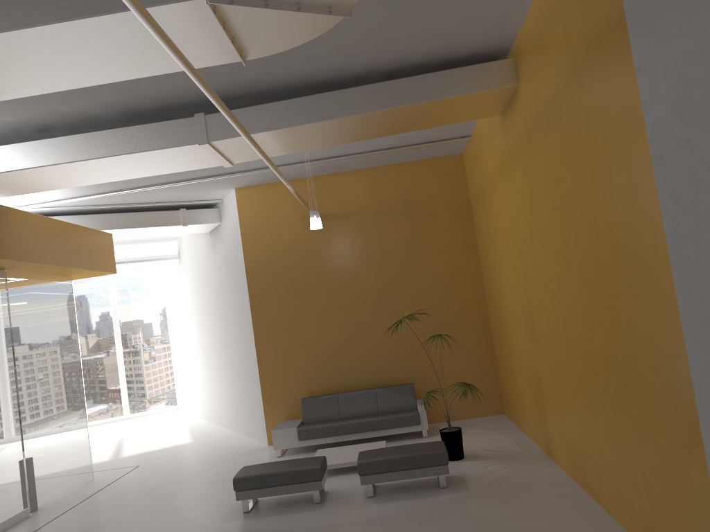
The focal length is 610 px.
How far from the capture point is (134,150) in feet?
21.2

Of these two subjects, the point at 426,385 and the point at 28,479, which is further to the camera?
the point at 426,385

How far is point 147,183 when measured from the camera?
9.66 meters

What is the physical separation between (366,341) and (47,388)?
495cm

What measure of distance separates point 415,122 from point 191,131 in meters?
2.47

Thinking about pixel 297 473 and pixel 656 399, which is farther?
pixel 297 473

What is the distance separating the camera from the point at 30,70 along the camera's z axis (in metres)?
4.45

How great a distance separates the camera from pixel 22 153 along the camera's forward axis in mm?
6524

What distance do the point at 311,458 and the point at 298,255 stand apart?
429 centimetres

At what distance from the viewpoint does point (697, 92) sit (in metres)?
3.26

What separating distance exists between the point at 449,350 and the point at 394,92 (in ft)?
17.6

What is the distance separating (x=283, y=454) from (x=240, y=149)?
512 centimetres

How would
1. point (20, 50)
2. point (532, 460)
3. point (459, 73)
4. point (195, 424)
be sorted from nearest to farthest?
1. point (20, 50)
2. point (459, 73)
3. point (532, 460)
4. point (195, 424)

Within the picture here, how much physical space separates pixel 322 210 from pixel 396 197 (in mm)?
1310

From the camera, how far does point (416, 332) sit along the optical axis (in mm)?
10490

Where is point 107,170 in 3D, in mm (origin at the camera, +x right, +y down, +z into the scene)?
(-2790, -1084, 6941)

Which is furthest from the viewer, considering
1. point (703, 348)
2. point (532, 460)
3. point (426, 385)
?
point (426, 385)

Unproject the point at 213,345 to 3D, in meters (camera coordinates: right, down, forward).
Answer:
(-3.07, 1.72, 13.33)

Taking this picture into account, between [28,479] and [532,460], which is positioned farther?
[28,479]

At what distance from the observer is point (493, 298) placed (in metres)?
9.71

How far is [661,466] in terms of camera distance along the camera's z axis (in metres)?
4.06

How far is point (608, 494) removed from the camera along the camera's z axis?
5.28m

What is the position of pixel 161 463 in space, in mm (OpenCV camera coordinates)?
(-3258, 3317, 10339)
